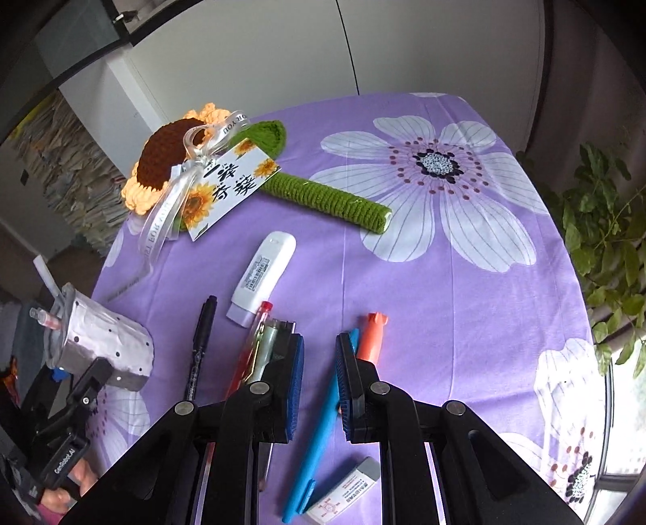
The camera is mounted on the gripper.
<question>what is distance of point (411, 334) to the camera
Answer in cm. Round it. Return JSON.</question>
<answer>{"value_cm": 15}</answer>
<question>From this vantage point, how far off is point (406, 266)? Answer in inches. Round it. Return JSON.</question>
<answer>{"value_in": 7}</answer>
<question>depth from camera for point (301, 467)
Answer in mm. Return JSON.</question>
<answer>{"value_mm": 118}</answer>
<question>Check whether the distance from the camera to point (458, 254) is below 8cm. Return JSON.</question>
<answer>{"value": false}</answer>
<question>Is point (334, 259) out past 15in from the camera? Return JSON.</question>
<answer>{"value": false}</answer>
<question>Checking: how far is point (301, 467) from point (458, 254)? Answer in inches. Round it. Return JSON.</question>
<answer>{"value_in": 7}</answer>
